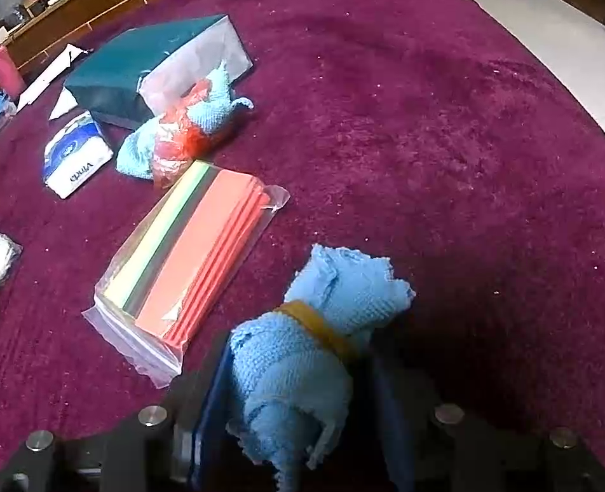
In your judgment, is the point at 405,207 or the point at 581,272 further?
the point at 405,207

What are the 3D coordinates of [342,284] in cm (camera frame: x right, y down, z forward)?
(1.1, 1.1, 10.7)

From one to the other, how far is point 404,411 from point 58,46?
1.373m

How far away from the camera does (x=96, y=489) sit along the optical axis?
6.3 cm

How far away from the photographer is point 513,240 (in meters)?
0.132

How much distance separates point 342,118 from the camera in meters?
0.205

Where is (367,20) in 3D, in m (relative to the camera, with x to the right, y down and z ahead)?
(0.052, -0.179, 0.271)

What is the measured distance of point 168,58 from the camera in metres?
0.211

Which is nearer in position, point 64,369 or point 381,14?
point 64,369

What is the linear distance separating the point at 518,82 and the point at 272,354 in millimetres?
191

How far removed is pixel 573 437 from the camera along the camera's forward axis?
0.061 meters

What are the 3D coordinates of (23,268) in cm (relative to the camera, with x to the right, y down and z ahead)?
(-19.1, 1.6, 21.8)

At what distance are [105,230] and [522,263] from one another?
214 millimetres

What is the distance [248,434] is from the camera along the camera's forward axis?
0.302 feet

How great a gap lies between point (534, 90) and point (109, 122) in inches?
11.61

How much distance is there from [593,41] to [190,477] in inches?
84.36

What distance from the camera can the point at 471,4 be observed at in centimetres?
25.2

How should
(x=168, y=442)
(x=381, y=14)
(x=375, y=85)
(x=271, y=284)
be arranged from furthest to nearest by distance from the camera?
(x=381, y=14) → (x=375, y=85) → (x=271, y=284) → (x=168, y=442)

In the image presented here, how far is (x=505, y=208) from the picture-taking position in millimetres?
141

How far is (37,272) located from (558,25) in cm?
221.3

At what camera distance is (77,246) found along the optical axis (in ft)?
0.689

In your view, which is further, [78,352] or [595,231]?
[78,352]

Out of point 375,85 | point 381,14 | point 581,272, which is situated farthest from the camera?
point 381,14
